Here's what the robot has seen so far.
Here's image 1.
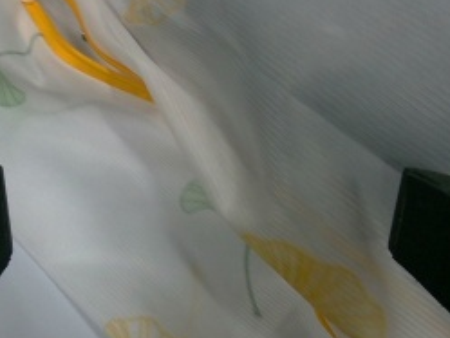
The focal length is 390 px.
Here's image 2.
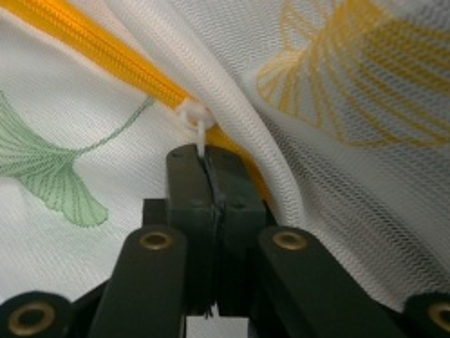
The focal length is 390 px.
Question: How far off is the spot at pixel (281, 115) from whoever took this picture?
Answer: The camera is 3.5 in from the spot at pixel (281, 115).

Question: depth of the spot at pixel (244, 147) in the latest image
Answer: I'd estimate 3.5 in.

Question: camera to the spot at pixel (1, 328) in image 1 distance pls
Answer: Somewhere near 5.8 in.

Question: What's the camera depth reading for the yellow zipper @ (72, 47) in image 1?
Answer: It's 6.4 in away.

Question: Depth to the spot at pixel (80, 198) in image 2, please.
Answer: I'd say 4.3 in.

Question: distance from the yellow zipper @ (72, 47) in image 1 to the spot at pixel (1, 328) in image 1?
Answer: It's about 4.7 in.

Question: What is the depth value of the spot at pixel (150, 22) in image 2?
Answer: That's 3.2 in.

